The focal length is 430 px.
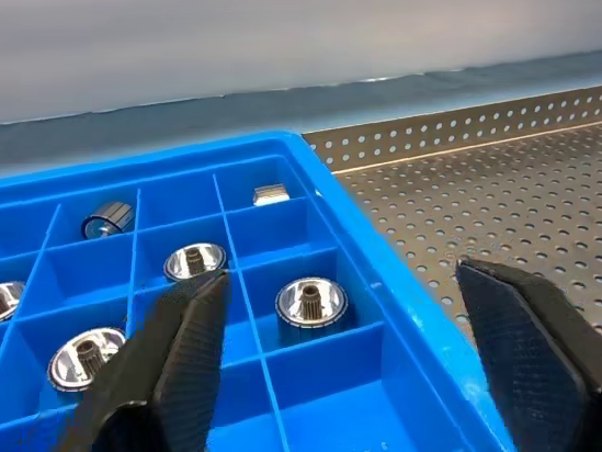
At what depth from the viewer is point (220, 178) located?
0.298 metres

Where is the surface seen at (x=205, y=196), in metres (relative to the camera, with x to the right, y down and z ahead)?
(-0.066, -0.020, 0.300)

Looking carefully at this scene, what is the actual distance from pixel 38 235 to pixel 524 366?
0.295 metres

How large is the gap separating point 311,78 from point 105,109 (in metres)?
0.273

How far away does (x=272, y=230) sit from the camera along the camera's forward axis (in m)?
0.265

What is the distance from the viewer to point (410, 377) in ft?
0.521

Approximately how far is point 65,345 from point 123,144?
1.065 feet

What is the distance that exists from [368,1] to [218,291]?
0.544m

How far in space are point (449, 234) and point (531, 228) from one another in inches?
2.41

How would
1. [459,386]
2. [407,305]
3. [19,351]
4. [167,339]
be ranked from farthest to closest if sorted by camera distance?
[19,351] → [407,305] → [459,386] → [167,339]

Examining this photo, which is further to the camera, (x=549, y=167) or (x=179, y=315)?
(x=549, y=167)

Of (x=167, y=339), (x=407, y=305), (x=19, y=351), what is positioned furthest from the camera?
(x=19, y=351)

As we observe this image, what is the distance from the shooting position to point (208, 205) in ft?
0.992

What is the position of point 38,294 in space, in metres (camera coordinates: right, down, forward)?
(-0.133, 0.035, 0.219)

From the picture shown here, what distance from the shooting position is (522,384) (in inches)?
2.95

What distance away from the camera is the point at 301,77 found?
1.896 feet

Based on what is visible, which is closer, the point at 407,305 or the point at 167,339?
the point at 167,339

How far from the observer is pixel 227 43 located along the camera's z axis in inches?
21.16

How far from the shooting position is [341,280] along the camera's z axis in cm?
21.6

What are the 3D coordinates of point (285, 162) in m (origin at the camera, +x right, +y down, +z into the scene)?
(-0.010, -0.043, 0.295)

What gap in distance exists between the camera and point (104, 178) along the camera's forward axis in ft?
0.932

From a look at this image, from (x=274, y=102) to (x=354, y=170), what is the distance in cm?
19.6
